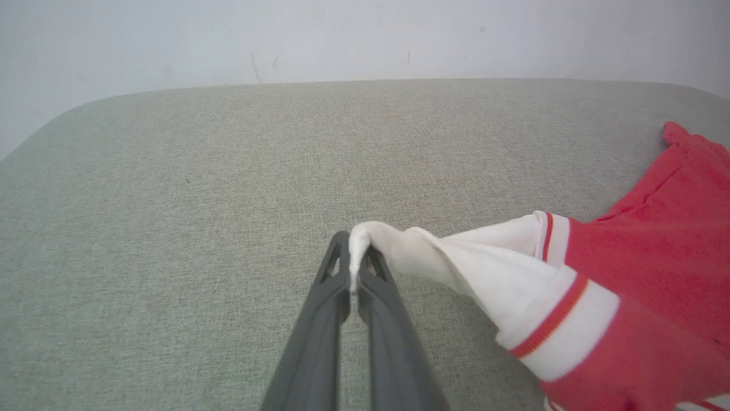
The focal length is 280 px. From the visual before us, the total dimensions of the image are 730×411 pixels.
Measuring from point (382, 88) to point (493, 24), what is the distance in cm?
31.2

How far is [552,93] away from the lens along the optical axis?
317 millimetres

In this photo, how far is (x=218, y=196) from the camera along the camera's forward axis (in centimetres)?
20.0

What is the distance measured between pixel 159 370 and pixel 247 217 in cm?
9.2

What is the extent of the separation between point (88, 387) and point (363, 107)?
29.1cm

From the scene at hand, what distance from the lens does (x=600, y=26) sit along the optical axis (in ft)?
1.681

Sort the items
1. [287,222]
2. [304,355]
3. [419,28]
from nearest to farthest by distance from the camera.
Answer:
[304,355]
[287,222]
[419,28]

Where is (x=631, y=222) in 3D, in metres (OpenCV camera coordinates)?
(0.167, 0.016, 0.168)

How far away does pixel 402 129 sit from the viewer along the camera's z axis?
26.4 cm

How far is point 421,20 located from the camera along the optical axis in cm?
47.4

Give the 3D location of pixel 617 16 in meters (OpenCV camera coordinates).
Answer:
(0.483, -0.343, 0.502)

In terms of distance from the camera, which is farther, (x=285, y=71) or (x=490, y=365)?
(x=285, y=71)

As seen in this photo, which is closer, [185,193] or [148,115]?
[185,193]

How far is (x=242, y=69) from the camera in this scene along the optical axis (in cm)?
49.4

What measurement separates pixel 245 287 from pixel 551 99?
1.151 ft

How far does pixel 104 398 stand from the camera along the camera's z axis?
12.1 centimetres

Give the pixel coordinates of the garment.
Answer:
(655, 257)

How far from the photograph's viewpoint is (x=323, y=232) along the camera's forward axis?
17.8 centimetres
